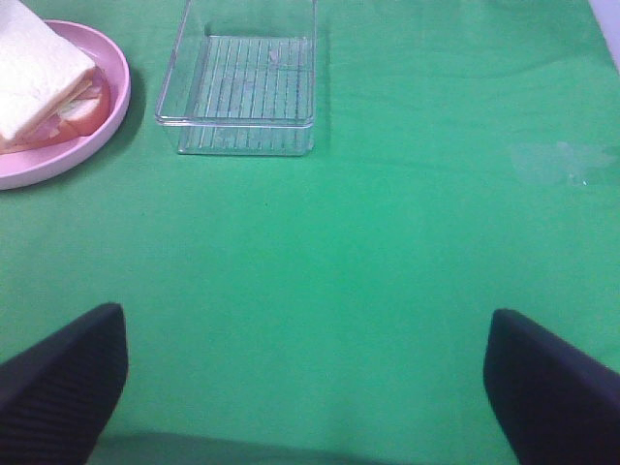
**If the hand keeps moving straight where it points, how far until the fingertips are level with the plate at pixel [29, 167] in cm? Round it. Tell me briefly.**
Close to 31 centimeters.

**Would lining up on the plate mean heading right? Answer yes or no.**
No

